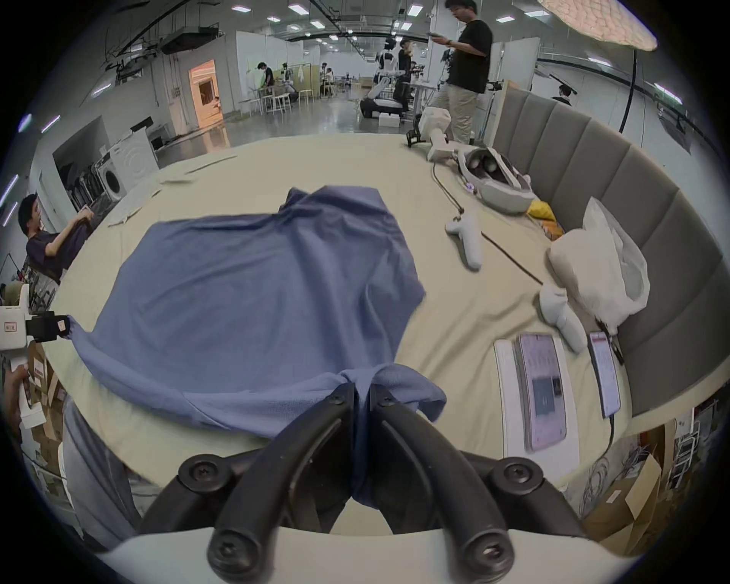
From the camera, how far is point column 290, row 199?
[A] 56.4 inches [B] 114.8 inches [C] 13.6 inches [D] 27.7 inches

[C] 13.6 inches

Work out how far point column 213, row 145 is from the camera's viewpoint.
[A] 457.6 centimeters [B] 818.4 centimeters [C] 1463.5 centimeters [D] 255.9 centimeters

[D] 255.9 centimeters

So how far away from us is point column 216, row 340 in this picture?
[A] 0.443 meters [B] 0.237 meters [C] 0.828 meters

[B] 0.237 meters

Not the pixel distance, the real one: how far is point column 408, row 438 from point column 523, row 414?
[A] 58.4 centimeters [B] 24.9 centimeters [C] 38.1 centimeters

[B] 24.9 centimeters

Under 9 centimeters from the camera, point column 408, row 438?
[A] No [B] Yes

[B] Yes

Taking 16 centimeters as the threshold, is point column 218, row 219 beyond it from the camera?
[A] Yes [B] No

[A] Yes

